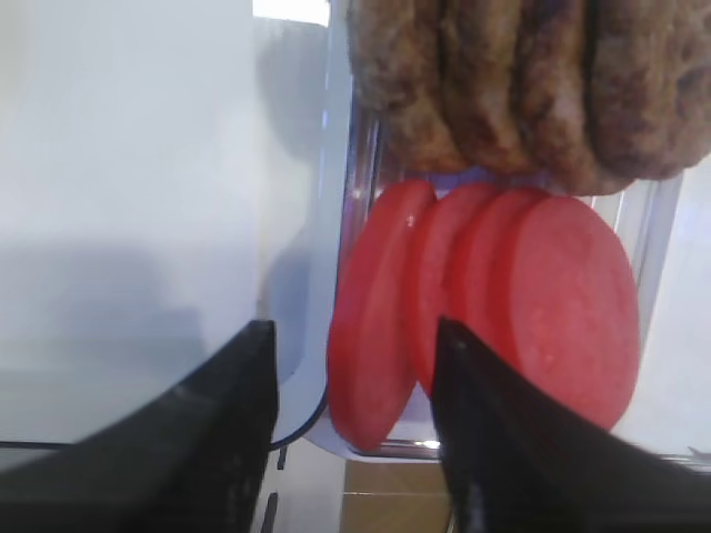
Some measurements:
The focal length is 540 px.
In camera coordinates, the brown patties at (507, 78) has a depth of 5.5 inches.
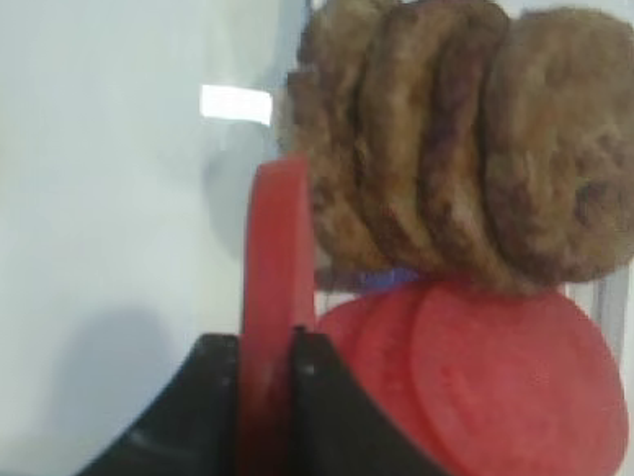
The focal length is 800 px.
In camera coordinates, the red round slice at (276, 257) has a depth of 4.7 inches.
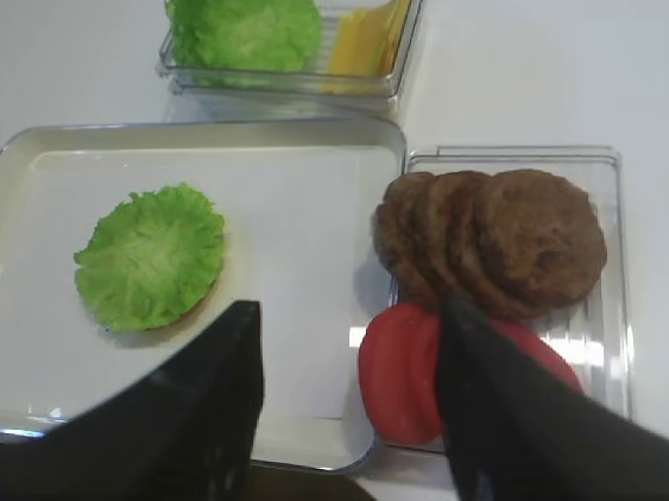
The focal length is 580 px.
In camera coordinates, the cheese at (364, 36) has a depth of 17.7 inches.
